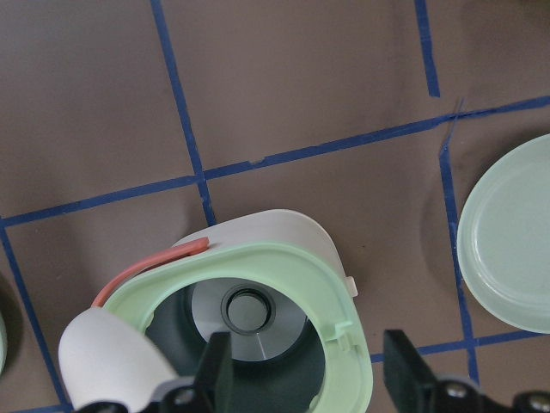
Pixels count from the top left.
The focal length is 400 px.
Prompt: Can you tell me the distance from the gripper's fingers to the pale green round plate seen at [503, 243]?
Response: ~12.4 inches

